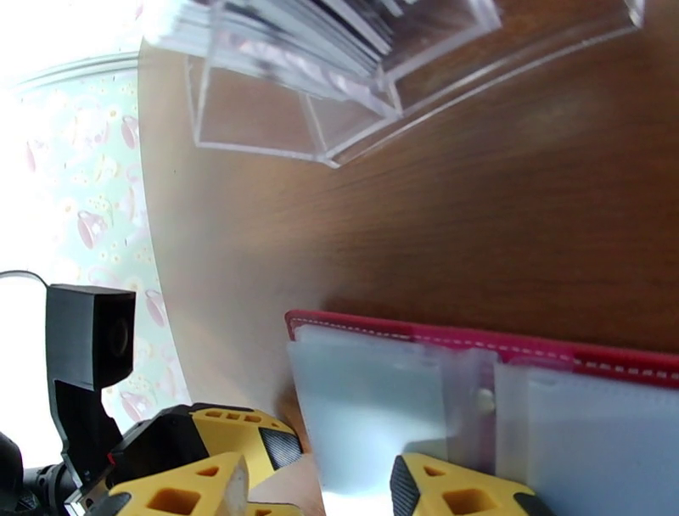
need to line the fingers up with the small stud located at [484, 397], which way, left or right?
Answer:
right
